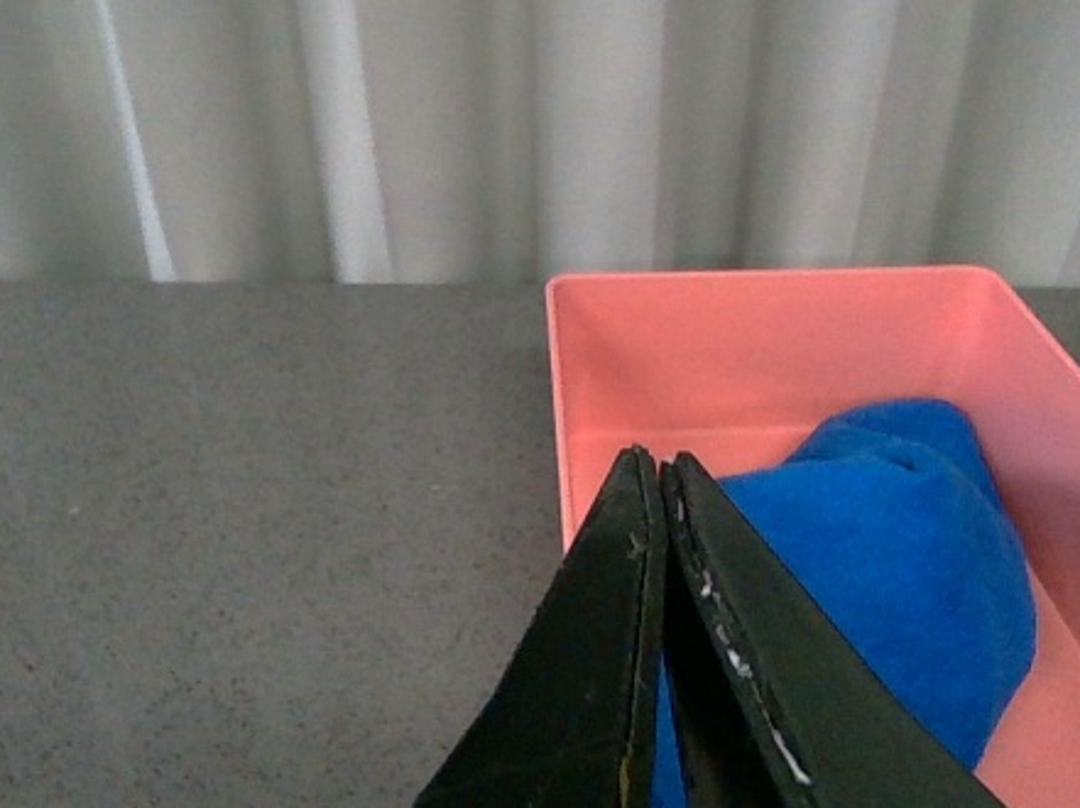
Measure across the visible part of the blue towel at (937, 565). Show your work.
Real size ~ 13.3 cm
Opposite edges: (821, 424), (1025, 672)
Size in pixels = sqrt((1025 - 821)**2 + (672 - 424)**2) = 321 px
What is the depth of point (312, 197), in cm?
69.2
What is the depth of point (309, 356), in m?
0.616
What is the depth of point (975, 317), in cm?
52.1
